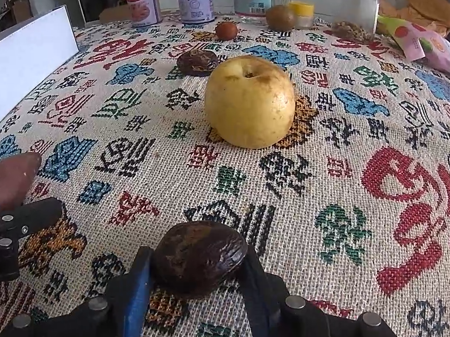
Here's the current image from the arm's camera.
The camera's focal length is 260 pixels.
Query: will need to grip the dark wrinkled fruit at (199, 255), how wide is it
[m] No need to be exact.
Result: ~0.03m
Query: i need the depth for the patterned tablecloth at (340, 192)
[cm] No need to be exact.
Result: ~15cm
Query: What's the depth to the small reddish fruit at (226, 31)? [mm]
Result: ~323mm
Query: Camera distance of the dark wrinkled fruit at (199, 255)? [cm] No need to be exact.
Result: ~10cm
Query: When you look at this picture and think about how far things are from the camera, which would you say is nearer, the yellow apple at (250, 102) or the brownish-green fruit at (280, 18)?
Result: the yellow apple
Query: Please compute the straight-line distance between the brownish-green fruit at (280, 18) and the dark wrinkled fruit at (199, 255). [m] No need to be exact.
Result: ~0.39m
